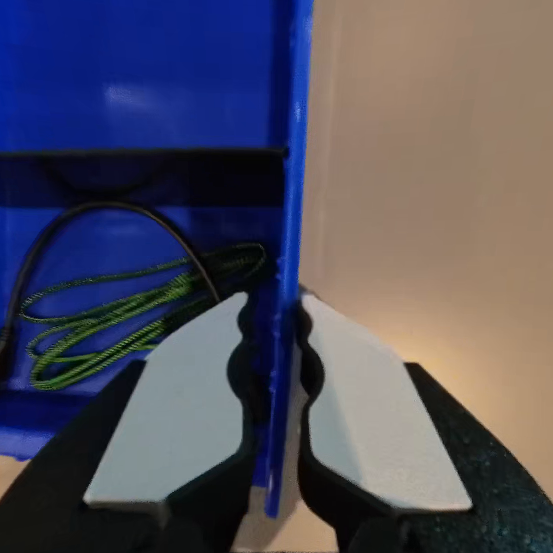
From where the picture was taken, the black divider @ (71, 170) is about 0.187 metres away.
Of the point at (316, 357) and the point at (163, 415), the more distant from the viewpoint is the point at (316, 357).
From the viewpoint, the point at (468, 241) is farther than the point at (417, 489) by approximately 0.161 metres.
